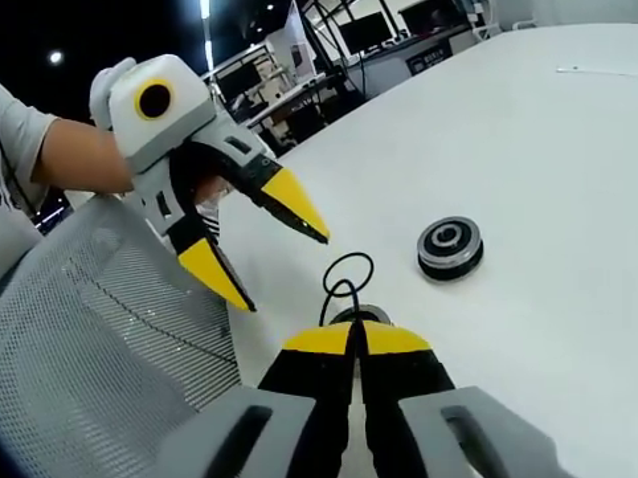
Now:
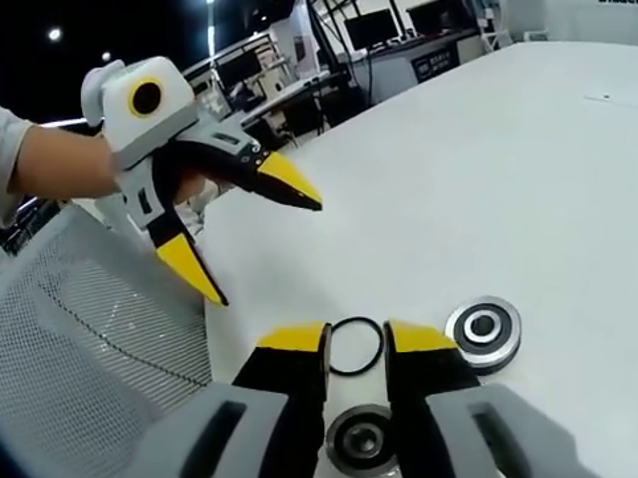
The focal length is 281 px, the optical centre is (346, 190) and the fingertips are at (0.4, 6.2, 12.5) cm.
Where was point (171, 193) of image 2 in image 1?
[191, 194]
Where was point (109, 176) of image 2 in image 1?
[126, 176]
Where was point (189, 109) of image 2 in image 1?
[203, 108]
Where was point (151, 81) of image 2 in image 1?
[159, 82]
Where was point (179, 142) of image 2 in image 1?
[194, 143]
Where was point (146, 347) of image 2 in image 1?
[171, 322]
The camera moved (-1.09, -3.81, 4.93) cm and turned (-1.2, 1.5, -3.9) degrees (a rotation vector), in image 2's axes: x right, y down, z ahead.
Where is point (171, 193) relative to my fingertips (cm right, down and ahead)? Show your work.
In image 1: (191, 194)
Lens distortion: too large to triangulate
Depth by eye ≈ 20.2 cm
Right of the camera ≈ -14.6 cm
Down from the camera ≈ 0.3 cm
From the fingertips = (right, down, depth) − fingertips = (-14.6, 0.3, 20.2) − (0.4, 6.2, 12.5) = (-15.0, -5.9, 7.7) cm
Would closing now pinch that exact spot? no
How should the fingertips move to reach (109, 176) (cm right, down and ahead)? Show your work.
In image 1: (126, 176)
Lens distortion: too large to triangulate
Depth by eye ≈ 18.4 cm
Right of the camera ≈ -21.2 cm
Down from the camera ≈ -1.2 cm
From the fingertips = (right, down, depth) − fingertips = (-21.2, -1.2, 18.4) − (0.4, 6.2, 12.5) = (-21.6, -7.4, 5.9) cm
Would closing now pinch that exact spot? no
